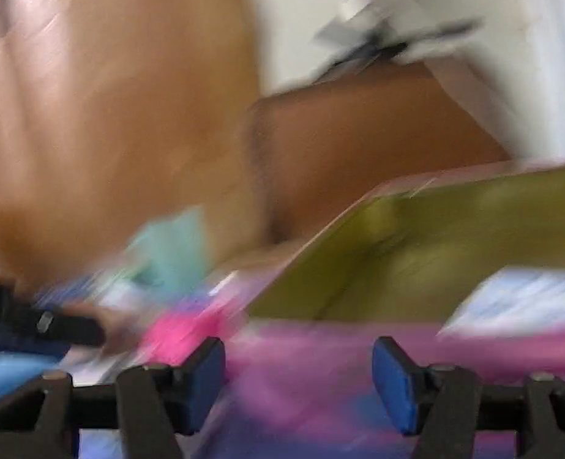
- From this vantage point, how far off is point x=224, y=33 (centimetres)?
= 60.4
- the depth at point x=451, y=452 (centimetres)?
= 6.1
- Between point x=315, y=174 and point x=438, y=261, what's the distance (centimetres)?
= 24.0
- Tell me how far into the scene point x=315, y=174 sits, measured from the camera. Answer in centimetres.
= 61.1
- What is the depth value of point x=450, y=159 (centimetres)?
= 59.4
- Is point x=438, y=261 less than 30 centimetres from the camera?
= no
